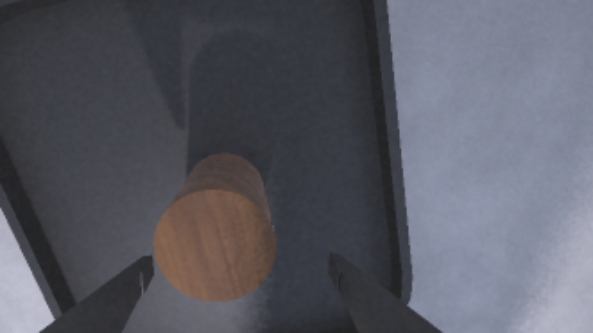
Q: What is the Euclidean distance from the gripper fingertips to the cylinder at (217, 231)?
A: About 0.9 inches.
Q: What is the Euclidean distance from the gripper fingertips to the tray at (176, 92)?
A: About 4.5 inches.
Q: What is the Euclidean distance from the gripper fingertips to point (518, 95)?
A: About 7.9 inches.
